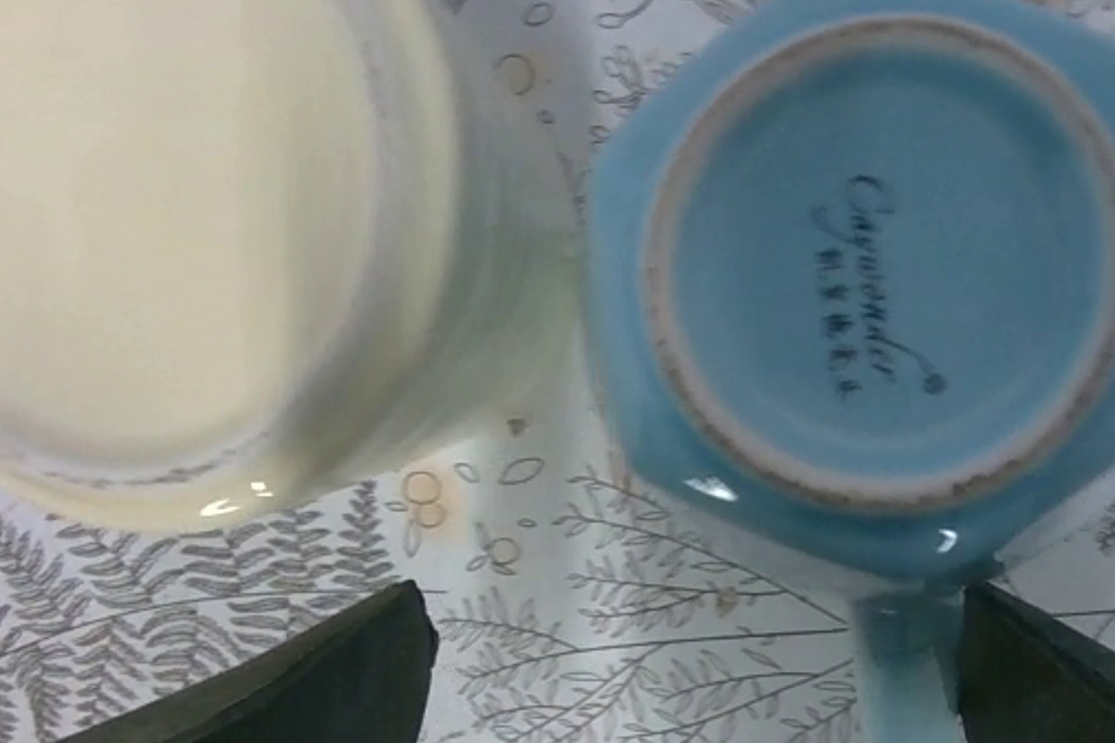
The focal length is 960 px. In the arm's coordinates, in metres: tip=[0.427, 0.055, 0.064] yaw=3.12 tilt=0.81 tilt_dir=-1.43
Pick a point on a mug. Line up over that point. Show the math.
Mug: pixel (206, 197)
Spot straight below the gripper: (736, 548)
Gap right in the picture ≈ -0.061 m
Gap up in the picture ≈ 0.060 m
Picture right, in the arm's axes = (cos(yaw), sin(yaw)) = (cos(3.12), sin(3.12)) = (-1.000, 0.022)
Picture up, in the arm's axes = (-sin(yaw), cos(yaw)) = (-0.022, -1.000)
Move = gap right × picture right + gap up × picture up = -0.061 × (-1.000, 0.022) + 0.060 × (-0.022, -1.000) = (0.060, -0.061) m
New position = tip + move = (0.427, 0.055) + (0.060, -0.061) = (0.487, -0.006) m
Length of the move = √(0.060² + (-0.061)²) = 0.086 m
Lined up before the move (within 0.02 m)? 0.086 ≥ 0.02, so no
